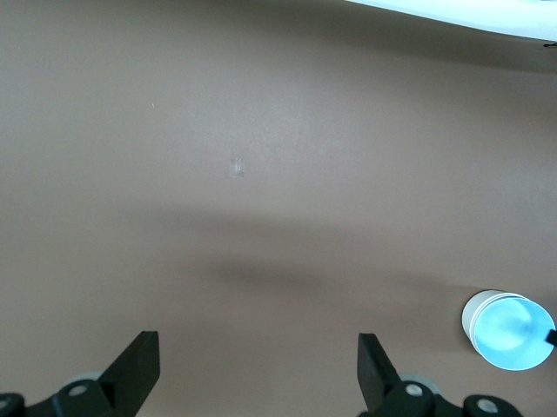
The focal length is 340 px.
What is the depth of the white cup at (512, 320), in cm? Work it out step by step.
Real size ~ 12.2 cm
Opposite edges: (490, 361), (525, 297)
Size in the image = sqrt((525 - 490)**2 + (361 - 297)**2) = 73 px
Distance from the camera = focal length * real size / size in the image = 340 * 12.2 / 73 = 56.8 cm
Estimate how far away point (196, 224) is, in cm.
54.8
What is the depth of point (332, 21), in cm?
51.0
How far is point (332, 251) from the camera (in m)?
0.565
